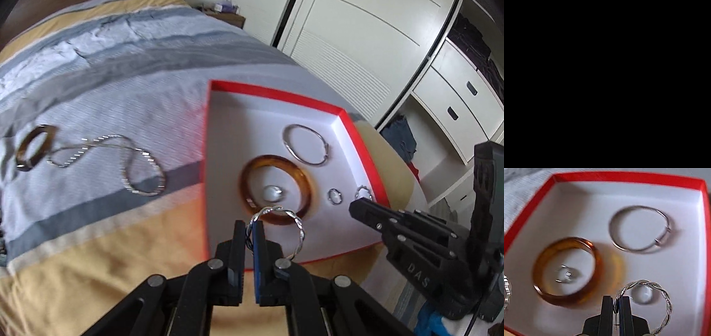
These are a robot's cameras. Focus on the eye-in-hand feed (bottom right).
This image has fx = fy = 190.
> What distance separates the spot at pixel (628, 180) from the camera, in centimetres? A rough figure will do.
22 cm.
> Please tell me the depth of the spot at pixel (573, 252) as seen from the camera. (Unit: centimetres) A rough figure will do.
20 cm.
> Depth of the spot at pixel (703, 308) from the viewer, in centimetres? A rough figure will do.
12 cm.
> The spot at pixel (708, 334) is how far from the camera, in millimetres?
99 mm.
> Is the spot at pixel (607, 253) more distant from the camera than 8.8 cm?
Yes.
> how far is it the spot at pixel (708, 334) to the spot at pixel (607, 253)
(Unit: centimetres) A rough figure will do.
12 cm.
